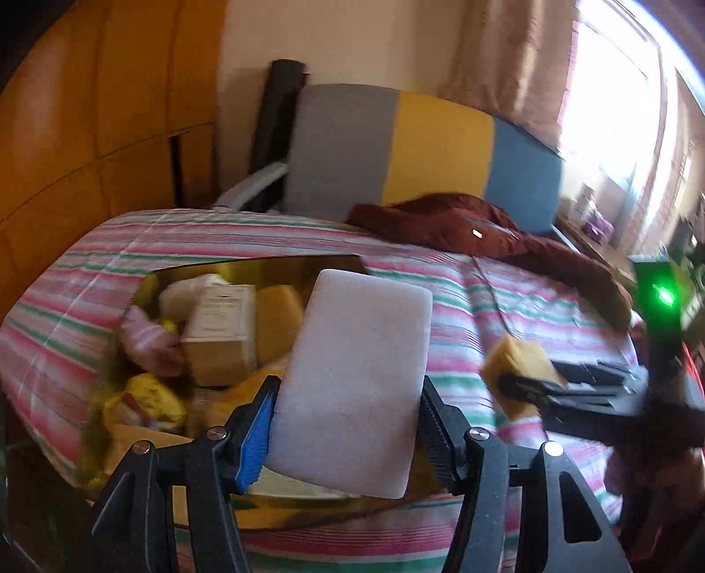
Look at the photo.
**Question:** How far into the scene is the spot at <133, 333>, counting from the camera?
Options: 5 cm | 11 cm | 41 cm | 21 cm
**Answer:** 21 cm

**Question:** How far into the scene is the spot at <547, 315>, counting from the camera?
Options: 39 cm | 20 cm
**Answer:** 39 cm

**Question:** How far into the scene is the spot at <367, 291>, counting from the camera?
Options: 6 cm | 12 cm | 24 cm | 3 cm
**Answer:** 12 cm

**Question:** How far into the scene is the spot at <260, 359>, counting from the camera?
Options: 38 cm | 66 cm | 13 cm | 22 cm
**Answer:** 22 cm

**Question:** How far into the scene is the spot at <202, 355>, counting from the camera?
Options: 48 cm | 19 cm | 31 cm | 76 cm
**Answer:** 19 cm

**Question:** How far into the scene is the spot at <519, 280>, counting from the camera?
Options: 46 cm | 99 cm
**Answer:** 46 cm

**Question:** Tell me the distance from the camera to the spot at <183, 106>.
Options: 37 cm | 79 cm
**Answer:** 79 cm

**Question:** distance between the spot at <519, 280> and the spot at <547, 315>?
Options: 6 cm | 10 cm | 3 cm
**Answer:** 10 cm

